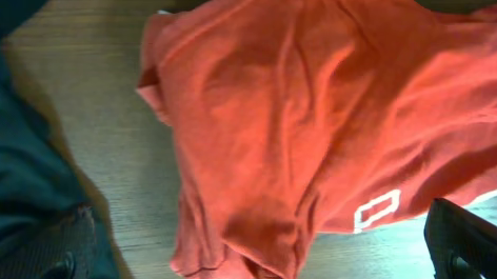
How far are the gripper fingertips from the cloth @ x=354, y=105?
1: 77 millimetres
2: 143 millimetres
3: 498 millimetres
4: 267 millimetres
2
